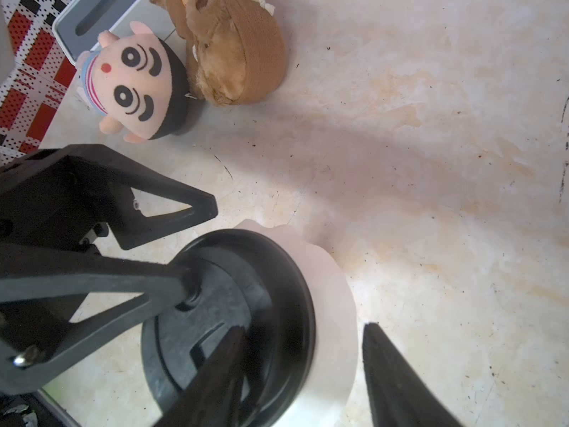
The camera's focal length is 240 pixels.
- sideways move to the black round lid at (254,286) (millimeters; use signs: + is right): -22
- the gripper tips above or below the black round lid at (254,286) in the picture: below
